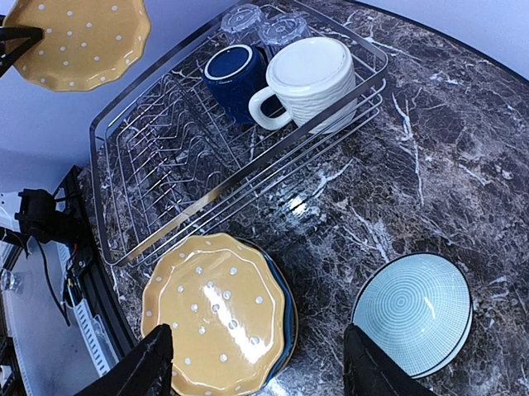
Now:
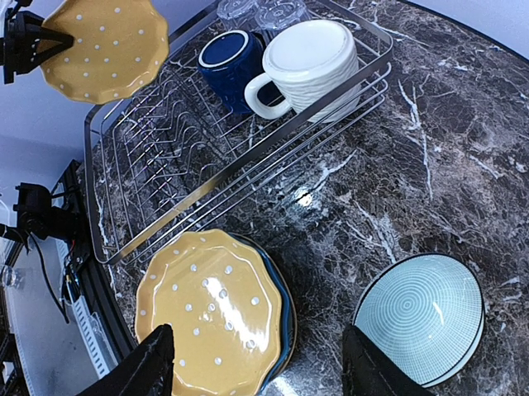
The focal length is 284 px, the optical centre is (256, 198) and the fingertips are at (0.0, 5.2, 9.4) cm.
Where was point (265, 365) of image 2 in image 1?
[269, 360]
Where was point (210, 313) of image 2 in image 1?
[215, 312]
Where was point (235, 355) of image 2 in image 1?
[239, 352]
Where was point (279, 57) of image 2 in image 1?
[282, 72]
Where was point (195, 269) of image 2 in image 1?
[200, 271]
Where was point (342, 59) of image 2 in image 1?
[341, 76]
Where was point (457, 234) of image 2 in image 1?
[447, 237]
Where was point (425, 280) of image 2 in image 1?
[417, 279]
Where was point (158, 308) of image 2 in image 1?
[163, 308]
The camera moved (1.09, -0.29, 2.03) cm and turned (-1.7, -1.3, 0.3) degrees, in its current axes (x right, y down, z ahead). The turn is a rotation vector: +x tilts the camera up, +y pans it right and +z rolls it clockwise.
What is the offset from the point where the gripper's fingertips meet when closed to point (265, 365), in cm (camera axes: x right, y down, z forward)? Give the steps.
Same point in image 1: (269, 360)
Lens distortion: too large to triangulate
Depth by eye ≈ 22.4 cm
Right of the camera ≈ 0.8 cm
Down from the camera ≈ 15.0 cm
From the fingertips = (right, down, depth) − fingertips = (0.8, 15.0, 22.4) − (0.0, 5.2, 9.4) = (0.8, 9.8, 13.0) cm
Between the fingers? no
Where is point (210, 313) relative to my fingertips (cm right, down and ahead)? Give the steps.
Same point in image 1: (215, 312)
Lens distortion: small
Corrected for the turn = (215, 312) rotated by (1.7, 1.3, -0.3) degrees = (223, 302)
Disparity in x = 223 − 210 = 13 px
Pixels from centre = 223 − 256 = -33 px
Depth = (focal length × move right − pixels from centre × move ahead) ÷ disparity = (284 × 1.09 − (-33) × 2.03) ÷ 13 = (309.56 − (-66.99)) ÷ 13 = 376.55 ÷ 13 = 29.0 cm
Right of the camera ≈ -5.1 cm
Down from the camera ≈ 12.5 cm
From the fingertips = (right, down, depth) − fingertips = (-5.1, 12.5, 29.0) − (0.0, 5.2, 9.4) = (-5.1, 7.3, 19.6) cm
Between the fingers? no
